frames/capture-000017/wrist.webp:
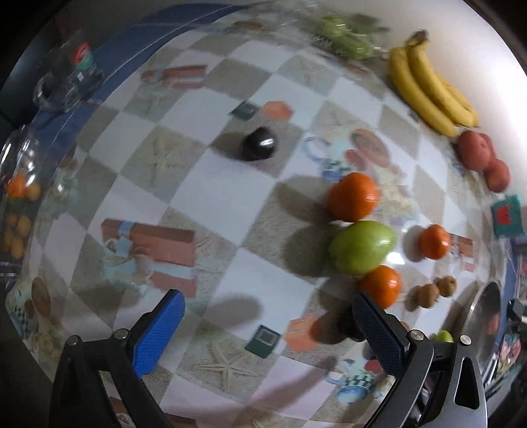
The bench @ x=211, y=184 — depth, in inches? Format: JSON {"result_in": 5.5}
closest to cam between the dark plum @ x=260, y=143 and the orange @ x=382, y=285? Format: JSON {"result": "orange"}
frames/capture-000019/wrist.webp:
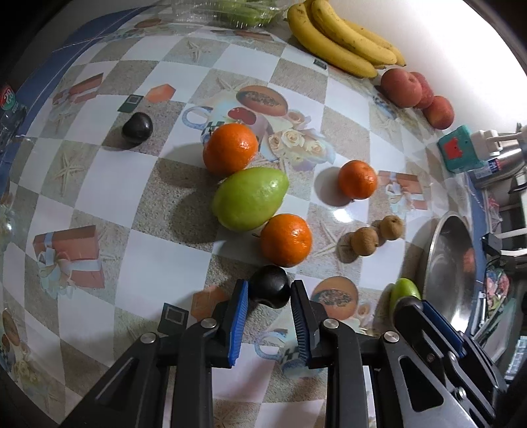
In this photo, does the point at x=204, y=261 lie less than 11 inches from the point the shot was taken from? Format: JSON {"result": true}
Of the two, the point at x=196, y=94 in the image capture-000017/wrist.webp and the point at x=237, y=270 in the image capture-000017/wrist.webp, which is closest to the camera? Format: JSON {"result": "point at x=237, y=270 in the image capture-000017/wrist.webp"}
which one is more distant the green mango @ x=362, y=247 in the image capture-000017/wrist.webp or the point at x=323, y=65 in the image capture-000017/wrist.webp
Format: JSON {"result": "point at x=323, y=65 in the image capture-000017/wrist.webp"}
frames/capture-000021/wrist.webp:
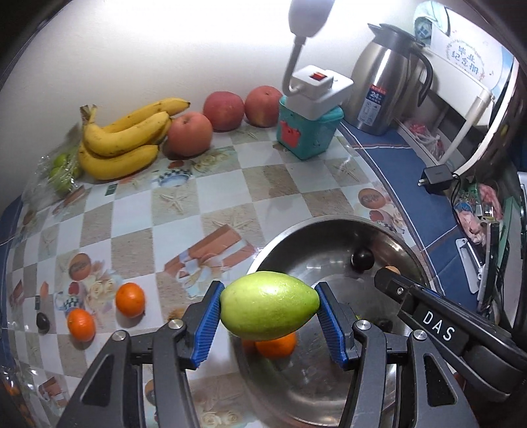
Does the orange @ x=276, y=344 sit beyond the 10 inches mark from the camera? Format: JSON {"result": false}
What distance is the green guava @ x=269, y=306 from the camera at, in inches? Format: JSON {"result_in": 3.6}
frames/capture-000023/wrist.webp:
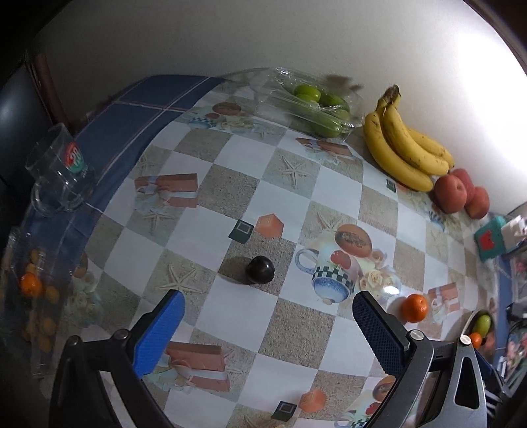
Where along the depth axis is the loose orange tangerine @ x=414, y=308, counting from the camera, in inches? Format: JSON {"result_in": 7.0}
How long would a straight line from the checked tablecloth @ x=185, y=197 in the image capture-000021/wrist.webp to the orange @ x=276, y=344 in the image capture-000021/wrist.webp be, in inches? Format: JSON {"result_in": 8.1}
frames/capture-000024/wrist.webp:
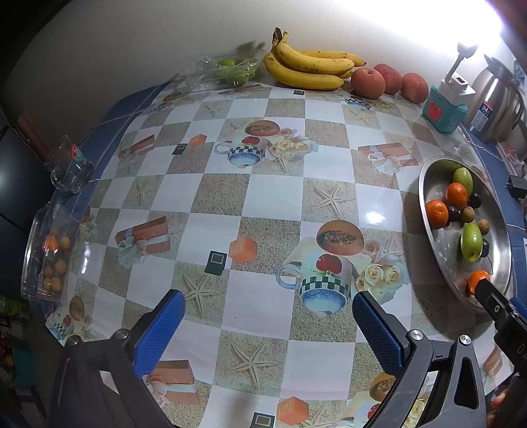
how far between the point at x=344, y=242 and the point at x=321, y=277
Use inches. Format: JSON {"result_in": 1.9}
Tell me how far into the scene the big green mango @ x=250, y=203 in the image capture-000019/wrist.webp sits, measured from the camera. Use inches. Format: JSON {"result_in": 4.7}
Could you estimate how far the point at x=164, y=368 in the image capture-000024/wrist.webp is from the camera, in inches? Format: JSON {"result_in": 6.4}
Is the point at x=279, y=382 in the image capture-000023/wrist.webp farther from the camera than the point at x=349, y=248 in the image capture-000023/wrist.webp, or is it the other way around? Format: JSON {"result": "point at x=349, y=248 in the image capture-000023/wrist.webp"}
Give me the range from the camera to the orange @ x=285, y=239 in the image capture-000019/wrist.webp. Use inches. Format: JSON {"result_in": 4.9}
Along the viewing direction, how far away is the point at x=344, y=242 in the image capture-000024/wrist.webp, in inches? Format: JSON {"result_in": 8.1}
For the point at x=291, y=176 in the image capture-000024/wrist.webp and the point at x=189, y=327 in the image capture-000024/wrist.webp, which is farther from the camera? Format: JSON {"result": "point at x=291, y=176 in the image capture-000024/wrist.webp"}
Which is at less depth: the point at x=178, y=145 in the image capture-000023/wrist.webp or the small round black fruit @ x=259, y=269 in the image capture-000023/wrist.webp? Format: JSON {"result": "small round black fruit @ x=259, y=269 in the image capture-000023/wrist.webp"}
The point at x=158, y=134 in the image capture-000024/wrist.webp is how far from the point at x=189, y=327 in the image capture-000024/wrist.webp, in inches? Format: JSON {"result_in": 13.2}
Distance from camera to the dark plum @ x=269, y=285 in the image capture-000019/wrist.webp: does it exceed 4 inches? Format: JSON {"result": true}
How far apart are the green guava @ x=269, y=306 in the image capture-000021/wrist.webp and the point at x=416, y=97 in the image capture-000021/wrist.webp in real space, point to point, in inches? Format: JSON {"result_in": 28.8}
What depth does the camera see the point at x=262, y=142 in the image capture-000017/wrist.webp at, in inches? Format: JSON {"result_in": 5.3}
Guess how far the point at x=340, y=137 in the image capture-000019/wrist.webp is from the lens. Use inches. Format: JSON {"result_in": 7.4}
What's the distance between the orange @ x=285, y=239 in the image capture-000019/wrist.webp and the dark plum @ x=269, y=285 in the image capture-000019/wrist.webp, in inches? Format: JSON {"result_in": 1.2}
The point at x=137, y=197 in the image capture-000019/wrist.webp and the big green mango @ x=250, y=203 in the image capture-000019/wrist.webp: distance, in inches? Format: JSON {"result_in": 3.6}
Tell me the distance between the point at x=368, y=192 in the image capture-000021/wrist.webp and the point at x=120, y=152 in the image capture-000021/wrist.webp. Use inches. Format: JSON {"result_in": 15.5}
